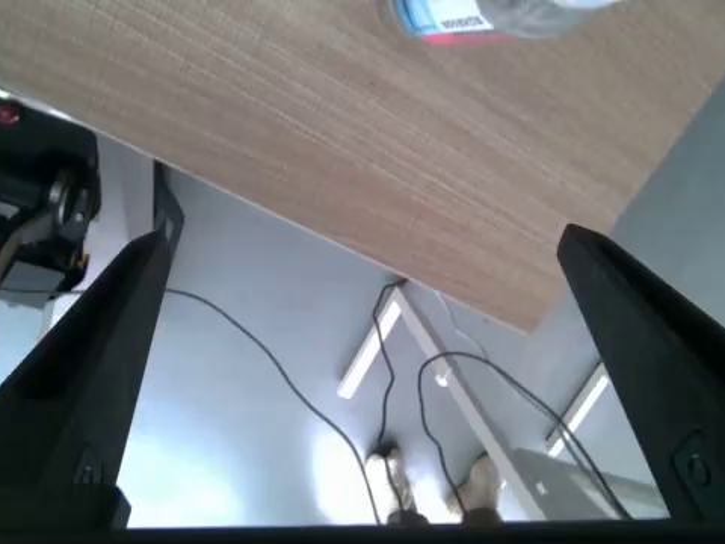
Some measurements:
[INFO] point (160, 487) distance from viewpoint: 1.26 m
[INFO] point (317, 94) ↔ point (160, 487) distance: 1.28 m
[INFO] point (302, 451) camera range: 1.32 m
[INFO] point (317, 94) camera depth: 0.31 m
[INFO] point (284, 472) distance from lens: 1.33 m
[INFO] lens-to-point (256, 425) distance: 1.25 m
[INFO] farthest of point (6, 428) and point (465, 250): Point (465, 250)
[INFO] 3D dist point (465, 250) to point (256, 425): 1.03 m
